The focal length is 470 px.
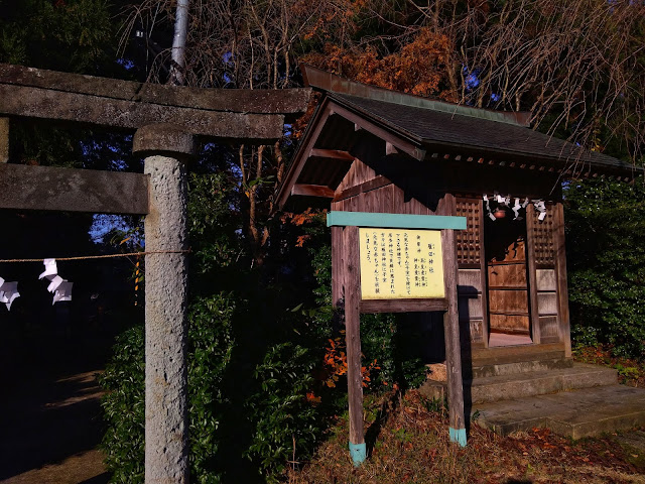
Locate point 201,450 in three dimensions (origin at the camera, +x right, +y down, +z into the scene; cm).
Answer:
(-111, 191, 435)

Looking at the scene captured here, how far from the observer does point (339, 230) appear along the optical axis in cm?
1005

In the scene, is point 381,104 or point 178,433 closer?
point 178,433

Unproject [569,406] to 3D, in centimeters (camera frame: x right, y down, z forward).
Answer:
(347, 231, 666)

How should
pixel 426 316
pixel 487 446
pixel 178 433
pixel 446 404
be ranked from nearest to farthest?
1. pixel 178 433
2. pixel 487 446
3. pixel 446 404
4. pixel 426 316

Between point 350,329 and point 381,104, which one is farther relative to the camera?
point 381,104

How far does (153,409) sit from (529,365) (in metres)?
6.36

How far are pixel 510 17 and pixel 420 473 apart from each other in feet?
34.6

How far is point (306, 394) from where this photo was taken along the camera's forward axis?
6066 mm

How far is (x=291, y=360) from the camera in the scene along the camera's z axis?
205 inches

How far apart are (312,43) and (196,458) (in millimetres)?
11717

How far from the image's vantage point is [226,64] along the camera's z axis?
36.9ft

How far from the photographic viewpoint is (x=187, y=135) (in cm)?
379

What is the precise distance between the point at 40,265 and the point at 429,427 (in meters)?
10.3

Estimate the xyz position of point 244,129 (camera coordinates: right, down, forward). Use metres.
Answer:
(-0.67, -0.96, 4.07)

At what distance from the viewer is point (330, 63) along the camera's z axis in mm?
12773

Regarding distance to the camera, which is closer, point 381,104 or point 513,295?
point 381,104

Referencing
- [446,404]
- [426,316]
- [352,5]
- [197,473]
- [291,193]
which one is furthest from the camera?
[352,5]

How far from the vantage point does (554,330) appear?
849 cm

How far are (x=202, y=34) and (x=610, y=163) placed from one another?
9261mm

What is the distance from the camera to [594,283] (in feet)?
31.9

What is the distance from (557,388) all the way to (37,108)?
7.82 metres

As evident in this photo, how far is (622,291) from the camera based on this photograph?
935cm
